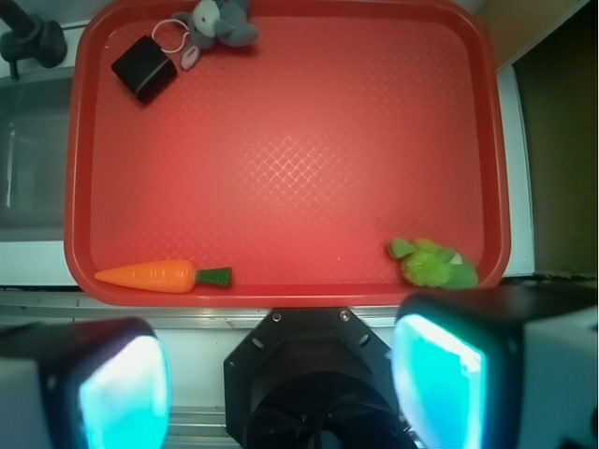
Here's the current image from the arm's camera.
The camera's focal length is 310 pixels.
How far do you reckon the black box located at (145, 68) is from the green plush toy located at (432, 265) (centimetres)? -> 30.5cm
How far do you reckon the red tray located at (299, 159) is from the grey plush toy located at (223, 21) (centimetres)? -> 13.9cm
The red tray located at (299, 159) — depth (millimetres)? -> 291mm
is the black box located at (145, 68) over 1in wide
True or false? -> true
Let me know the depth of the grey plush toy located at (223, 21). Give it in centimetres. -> 26.1cm
